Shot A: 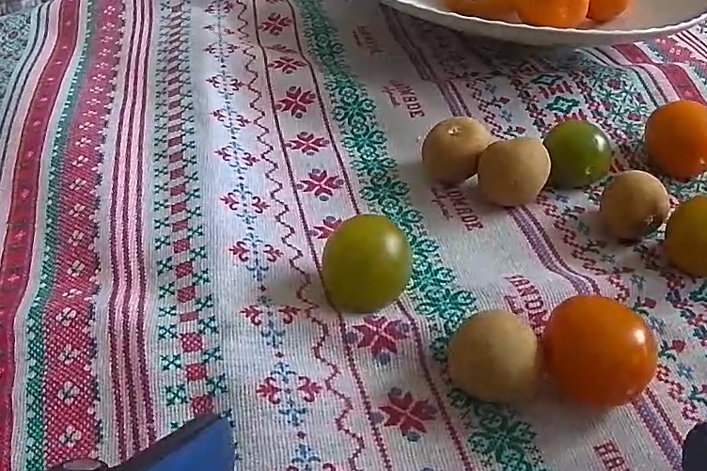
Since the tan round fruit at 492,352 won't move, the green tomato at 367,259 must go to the right in the image to meet it.
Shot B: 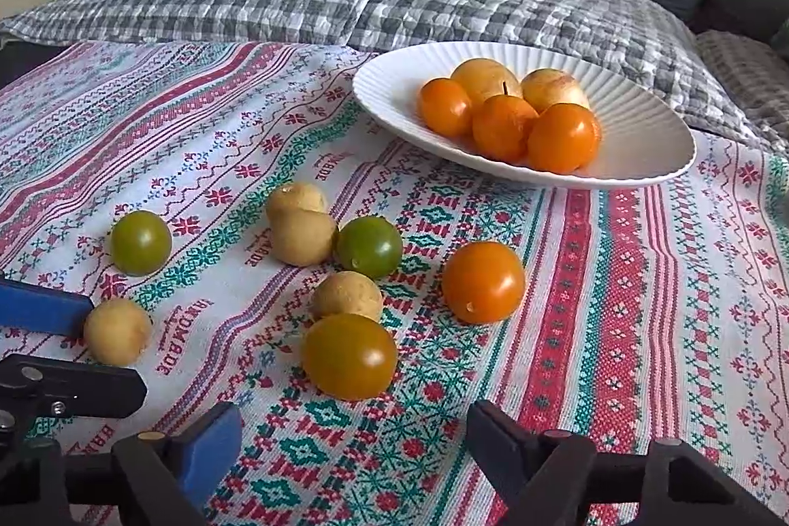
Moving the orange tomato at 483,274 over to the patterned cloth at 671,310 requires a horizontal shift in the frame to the right.
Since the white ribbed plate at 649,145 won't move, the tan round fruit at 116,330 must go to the right in the image to meet it.
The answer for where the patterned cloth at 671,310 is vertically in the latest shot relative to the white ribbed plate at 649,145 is down.
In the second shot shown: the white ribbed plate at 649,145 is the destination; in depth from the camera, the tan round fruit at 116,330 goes farther
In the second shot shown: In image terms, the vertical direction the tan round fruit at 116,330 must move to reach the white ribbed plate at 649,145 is up.
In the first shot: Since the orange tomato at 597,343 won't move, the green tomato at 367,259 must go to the right in the image to meet it.
